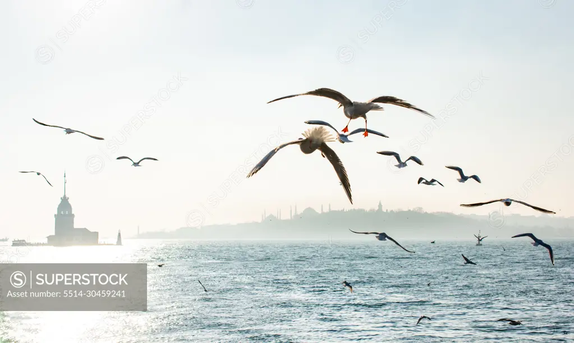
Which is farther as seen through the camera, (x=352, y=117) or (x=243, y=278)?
(x=243, y=278)

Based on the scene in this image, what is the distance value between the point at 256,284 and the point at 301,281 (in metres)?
7.23

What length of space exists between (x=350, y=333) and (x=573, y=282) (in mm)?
48475

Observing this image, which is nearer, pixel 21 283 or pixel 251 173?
pixel 251 173

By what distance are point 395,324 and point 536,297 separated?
76.7 ft

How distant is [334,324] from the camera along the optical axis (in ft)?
135

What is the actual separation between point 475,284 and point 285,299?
2814 centimetres

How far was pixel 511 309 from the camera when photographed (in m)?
48.6

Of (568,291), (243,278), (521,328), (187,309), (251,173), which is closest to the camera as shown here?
(251,173)

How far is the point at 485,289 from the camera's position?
6162cm

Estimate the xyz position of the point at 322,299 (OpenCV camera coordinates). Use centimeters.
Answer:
(387, 1378, 5475)

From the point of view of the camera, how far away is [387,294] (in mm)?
58719

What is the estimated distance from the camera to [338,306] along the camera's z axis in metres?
50.2

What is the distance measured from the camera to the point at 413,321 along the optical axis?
42.1m

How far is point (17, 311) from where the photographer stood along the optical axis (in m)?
48.9

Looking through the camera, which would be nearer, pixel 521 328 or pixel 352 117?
pixel 352 117

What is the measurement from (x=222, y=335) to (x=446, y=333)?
1658 centimetres

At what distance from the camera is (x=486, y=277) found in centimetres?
7719

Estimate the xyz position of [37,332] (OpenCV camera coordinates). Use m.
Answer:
(-19.39, 12.51, 39.47)

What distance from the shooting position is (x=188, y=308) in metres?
49.7

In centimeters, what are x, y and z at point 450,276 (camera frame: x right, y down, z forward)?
(2563, 1641, 7950)

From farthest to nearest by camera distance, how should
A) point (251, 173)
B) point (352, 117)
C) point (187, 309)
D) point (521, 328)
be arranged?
1. point (187, 309)
2. point (521, 328)
3. point (352, 117)
4. point (251, 173)

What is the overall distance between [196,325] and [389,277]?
43.2 metres
